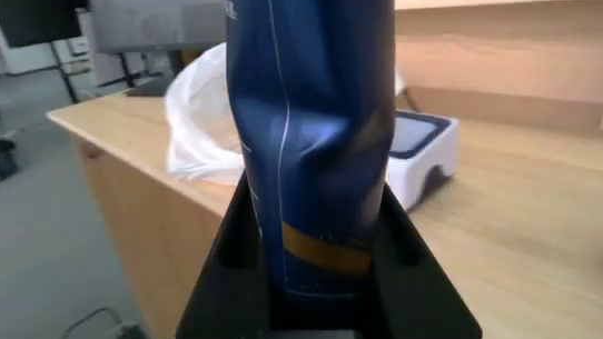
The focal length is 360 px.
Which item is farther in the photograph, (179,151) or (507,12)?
(507,12)

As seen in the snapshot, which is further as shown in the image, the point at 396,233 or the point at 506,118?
the point at 506,118

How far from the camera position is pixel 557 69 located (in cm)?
58.6

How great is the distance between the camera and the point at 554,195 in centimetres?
37.5

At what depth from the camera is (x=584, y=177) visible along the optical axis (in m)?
0.396

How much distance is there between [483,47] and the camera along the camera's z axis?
0.645m

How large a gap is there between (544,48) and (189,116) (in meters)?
0.552

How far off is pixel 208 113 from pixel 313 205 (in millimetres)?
554

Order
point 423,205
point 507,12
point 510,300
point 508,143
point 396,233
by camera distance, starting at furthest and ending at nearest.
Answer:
1. point 507,12
2. point 508,143
3. point 423,205
4. point 510,300
5. point 396,233

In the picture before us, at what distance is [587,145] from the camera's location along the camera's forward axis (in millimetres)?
454

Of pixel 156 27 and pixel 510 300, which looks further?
pixel 156 27

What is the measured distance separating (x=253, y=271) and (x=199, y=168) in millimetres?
341

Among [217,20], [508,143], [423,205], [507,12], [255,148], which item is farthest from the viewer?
[217,20]

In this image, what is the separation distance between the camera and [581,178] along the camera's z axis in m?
0.395

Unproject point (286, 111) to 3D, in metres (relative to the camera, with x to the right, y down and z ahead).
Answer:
(-0.003, -0.010, 0.061)

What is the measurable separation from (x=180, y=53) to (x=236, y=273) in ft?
3.350

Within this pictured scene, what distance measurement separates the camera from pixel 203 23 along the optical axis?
889mm

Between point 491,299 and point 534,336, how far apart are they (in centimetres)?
3.4

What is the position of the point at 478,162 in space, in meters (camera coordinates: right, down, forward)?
(0.210, -0.008, 0.446)

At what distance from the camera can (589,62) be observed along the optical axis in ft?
1.826

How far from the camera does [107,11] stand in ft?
3.354

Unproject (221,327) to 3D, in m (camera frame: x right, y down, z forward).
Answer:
(-0.015, 0.029, 0.066)
